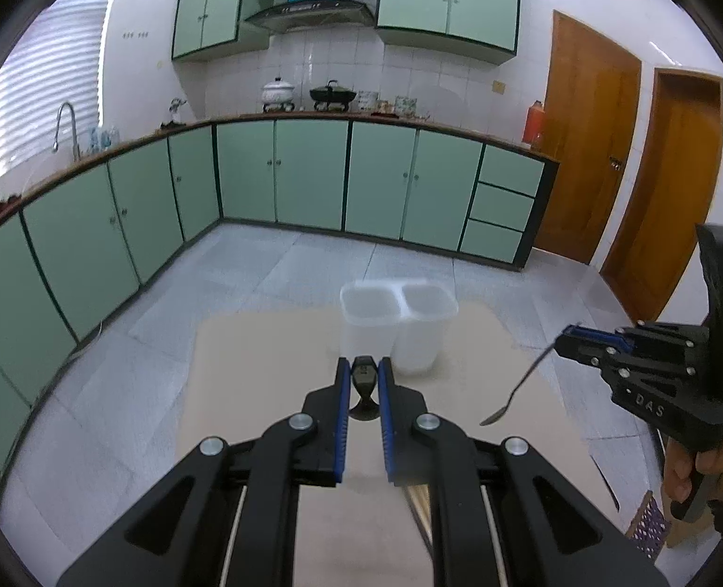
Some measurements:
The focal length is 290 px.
sensor-to-spot at pixel (x=131, y=233) distance - 1.07 m
deeper object, the spot at pixel (x=330, y=260) vs the spot at pixel (x=230, y=109) - the spot at pixel (x=230, y=109)
proximity winner the spot at pixel (x=151, y=471) vs the spot at pixel (x=568, y=366) - the spot at pixel (x=151, y=471)
the spot at pixel (x=175, y=266) depth value - 1.45 m
the spot at pixel (x=568, y=366) → the spot at pixel (x=151, y=471) length - 1.72 m
distance camera to the spot at pixel (x=593, y=251) - 1.95 m
the spot at pixel (x=593, y=251) ↔ the spot at pixel (x=330, y=260) distance - 2.28 m
